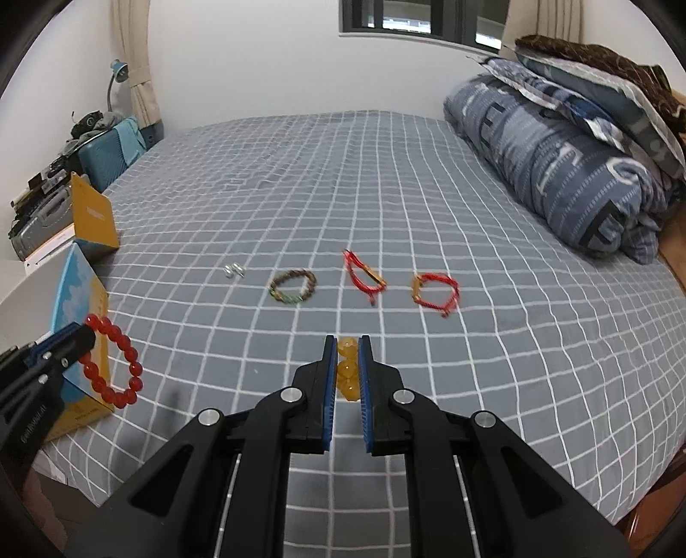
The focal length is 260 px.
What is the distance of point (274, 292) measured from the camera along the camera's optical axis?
1.077 feet

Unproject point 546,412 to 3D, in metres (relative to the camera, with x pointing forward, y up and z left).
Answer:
(0.200, -0.144, -0.213)

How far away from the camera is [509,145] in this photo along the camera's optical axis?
1.745ft

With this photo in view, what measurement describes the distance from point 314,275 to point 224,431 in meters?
0.30

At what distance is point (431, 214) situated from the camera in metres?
0.49

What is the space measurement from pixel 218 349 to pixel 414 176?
1.966ft

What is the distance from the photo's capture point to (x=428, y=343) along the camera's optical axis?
0.28 meters

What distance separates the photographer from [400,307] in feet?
1.03

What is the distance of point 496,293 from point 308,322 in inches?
9.93

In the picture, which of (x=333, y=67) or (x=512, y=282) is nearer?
(x=512, y=282)

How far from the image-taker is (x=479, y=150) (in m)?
0.75

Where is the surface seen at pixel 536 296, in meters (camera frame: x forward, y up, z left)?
(0.312, -0.024, -0.267)

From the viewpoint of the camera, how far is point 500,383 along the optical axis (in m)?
0.23

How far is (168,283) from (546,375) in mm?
533

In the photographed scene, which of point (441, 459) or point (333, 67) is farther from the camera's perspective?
point (333, 67)

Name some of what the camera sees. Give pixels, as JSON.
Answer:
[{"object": "yellow bead bracelet", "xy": [346, 374]}]

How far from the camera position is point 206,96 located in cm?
89.1
